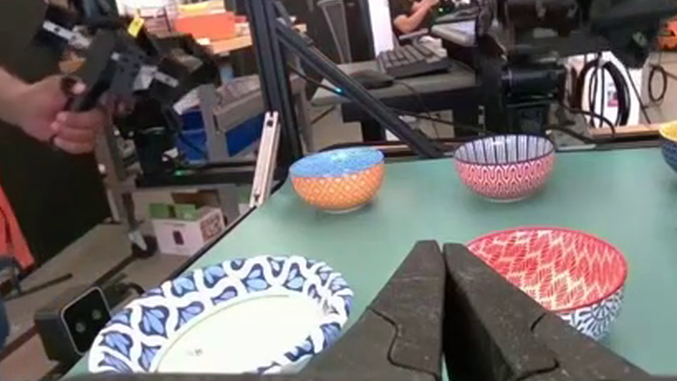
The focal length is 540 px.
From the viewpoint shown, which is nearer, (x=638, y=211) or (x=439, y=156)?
(x=638, y=211)

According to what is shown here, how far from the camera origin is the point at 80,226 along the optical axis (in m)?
2.965

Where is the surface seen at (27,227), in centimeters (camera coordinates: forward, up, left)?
(265.7, -17.4, 146.4)

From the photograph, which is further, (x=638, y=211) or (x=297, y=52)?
(x=297, y=52)

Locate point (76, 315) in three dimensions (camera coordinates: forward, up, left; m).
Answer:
(0.473, -0.105, 0.219)

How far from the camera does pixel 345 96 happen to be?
2.873 feet

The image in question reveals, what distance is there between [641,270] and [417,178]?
354 mm

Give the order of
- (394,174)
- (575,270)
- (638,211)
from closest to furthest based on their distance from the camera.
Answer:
(575,270) < (638,211) < (394,174)

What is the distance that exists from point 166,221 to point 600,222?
236.5cm

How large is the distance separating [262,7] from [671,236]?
24.61 inches

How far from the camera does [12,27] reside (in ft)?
8.712

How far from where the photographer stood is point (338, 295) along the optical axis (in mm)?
413

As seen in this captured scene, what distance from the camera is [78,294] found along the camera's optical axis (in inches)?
19.05

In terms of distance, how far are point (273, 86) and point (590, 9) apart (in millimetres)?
472

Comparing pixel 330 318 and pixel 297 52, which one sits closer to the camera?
pixel 330 318

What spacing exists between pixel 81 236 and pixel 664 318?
305.1 cm

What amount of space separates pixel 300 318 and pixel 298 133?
0.477m

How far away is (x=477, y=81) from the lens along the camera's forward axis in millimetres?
1310

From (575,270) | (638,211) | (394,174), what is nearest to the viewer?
(575,270)

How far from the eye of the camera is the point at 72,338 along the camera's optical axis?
0.465m

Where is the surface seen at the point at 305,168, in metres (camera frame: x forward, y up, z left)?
(0.720, 0.030, 0.042)

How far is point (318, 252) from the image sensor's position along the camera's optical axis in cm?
57.4

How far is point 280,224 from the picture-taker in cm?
66.8
